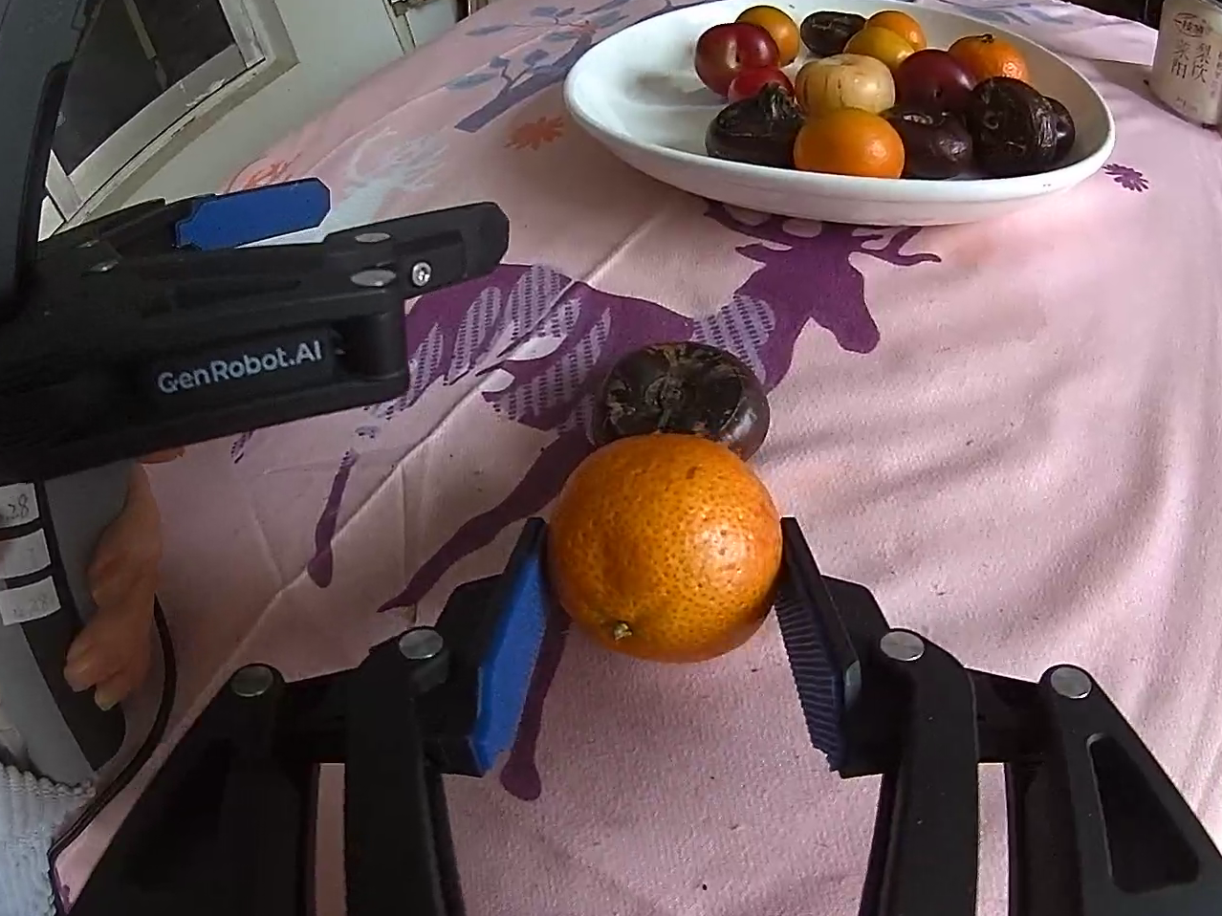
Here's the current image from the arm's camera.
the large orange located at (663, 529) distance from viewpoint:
9.7cm
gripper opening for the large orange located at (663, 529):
4.2cm
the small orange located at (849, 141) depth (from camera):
16.9cm
